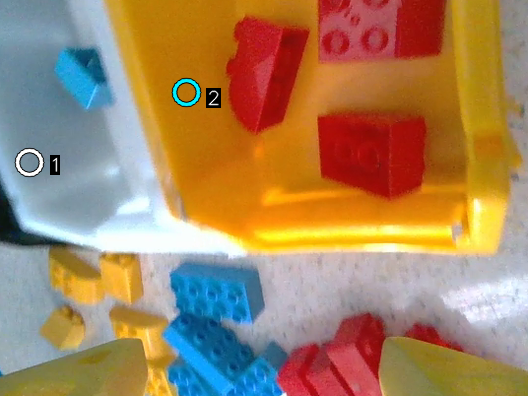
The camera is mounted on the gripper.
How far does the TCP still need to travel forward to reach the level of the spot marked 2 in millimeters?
102 millimetres.
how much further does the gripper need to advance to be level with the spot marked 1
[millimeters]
Around 146 millimetres forward.
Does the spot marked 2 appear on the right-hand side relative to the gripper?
No
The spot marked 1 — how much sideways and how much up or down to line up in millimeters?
135 millimetres to the left and 0 millimetres up, then it's aligned.
